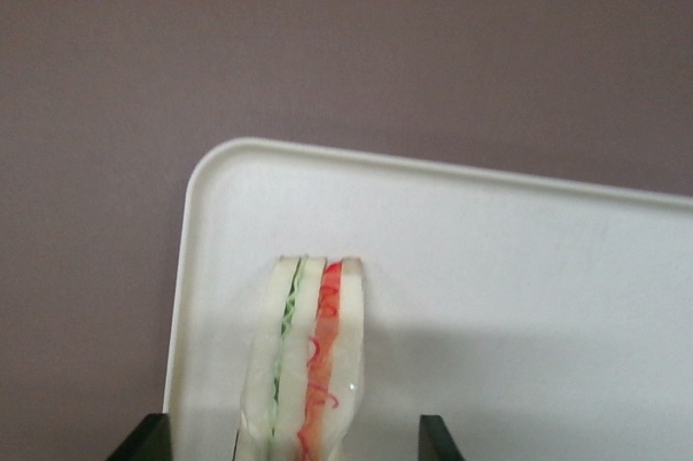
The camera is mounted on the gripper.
(1) depth from camera for the sandwich
(in centimetres) Tell me briefly.
Solution: The depth of the sandwich is 19.3 centimetres.
